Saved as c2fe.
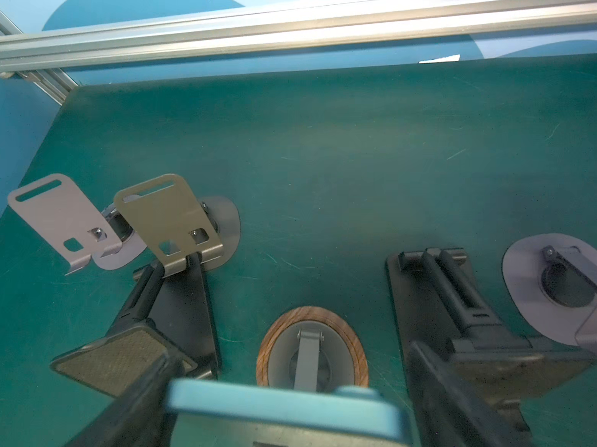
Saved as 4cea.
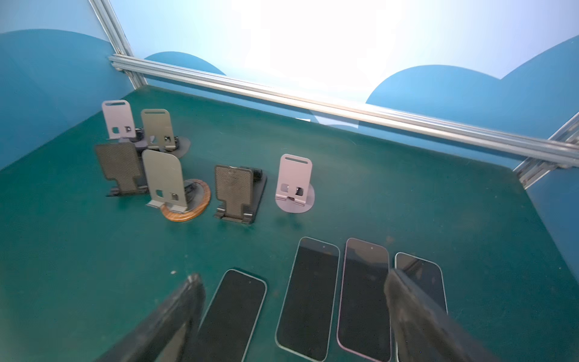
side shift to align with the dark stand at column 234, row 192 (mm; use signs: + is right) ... -95
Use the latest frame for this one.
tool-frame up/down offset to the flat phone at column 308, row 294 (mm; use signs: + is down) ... +211
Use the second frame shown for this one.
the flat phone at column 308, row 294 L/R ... right
